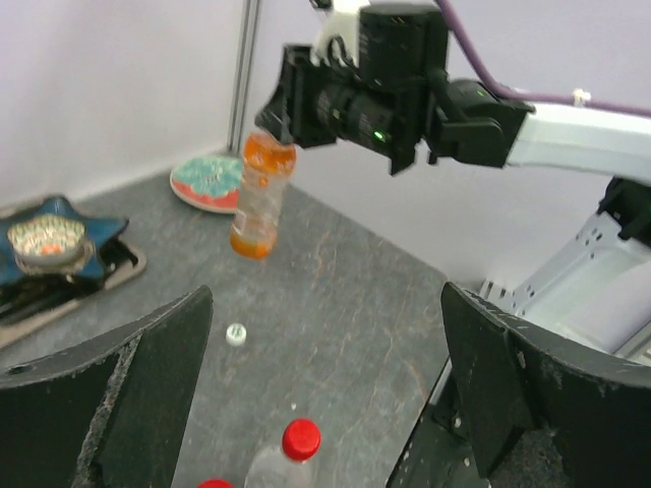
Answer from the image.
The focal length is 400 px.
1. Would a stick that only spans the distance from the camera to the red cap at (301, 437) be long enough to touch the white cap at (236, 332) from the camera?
no
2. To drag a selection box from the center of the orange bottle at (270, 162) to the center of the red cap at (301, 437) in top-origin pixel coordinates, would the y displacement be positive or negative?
positive
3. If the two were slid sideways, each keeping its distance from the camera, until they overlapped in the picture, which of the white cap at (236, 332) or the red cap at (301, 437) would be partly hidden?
the white cap
